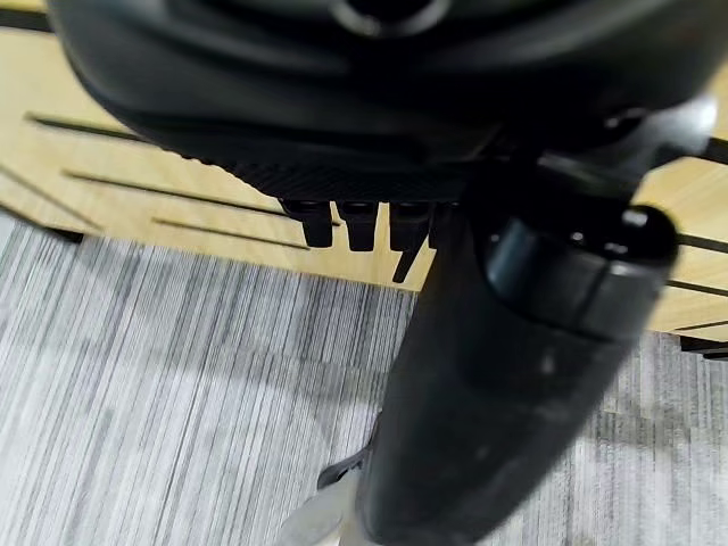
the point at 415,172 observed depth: 2.5 in
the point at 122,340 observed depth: 23.9 in
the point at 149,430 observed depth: 22.9 in
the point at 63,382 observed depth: 23.0 in
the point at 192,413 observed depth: 23.3 in
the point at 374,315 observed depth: 25.5 in
